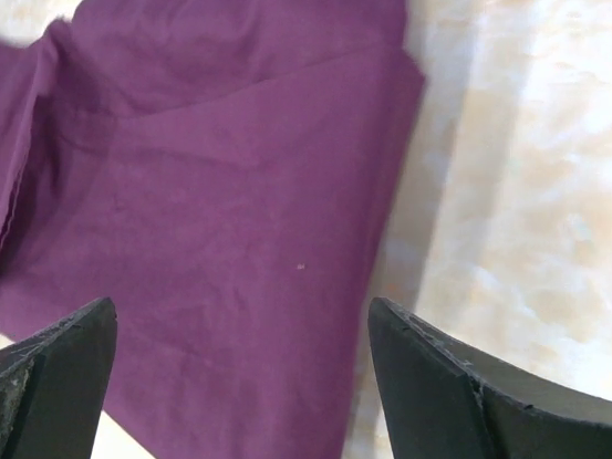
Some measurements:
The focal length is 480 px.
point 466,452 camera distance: 86 millimeters
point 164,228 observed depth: 356 millimeters
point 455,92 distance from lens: 304 millimeters
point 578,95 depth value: 271 millimeters
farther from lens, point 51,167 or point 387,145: point 51,167
